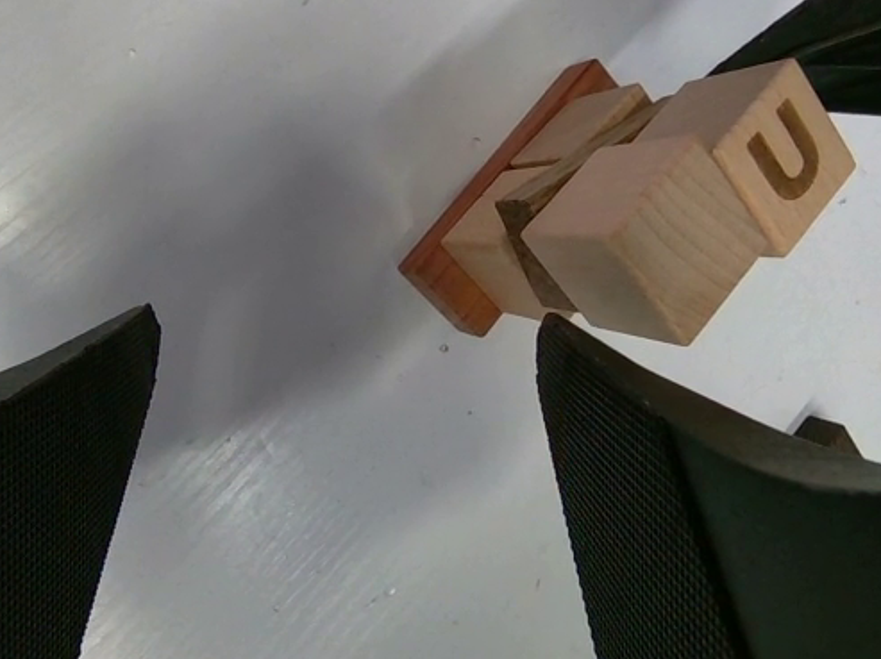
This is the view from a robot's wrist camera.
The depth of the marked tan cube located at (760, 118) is 13.7 centimetres.
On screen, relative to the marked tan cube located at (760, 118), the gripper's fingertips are lower.
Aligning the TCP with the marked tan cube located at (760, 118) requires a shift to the right.
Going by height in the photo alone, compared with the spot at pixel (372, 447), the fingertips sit higher.
